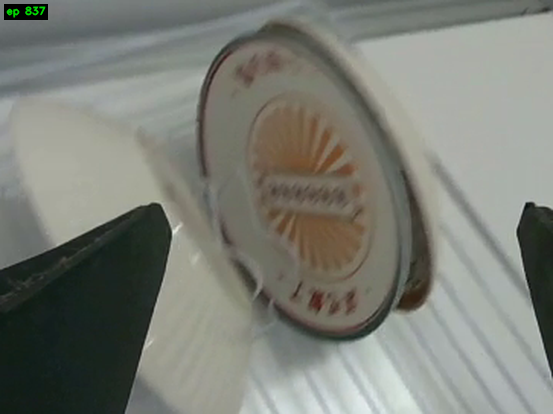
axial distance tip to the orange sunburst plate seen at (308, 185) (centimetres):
14.6
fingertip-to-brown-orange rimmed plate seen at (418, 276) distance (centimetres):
19.3
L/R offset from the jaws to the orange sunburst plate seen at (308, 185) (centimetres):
2.9 left
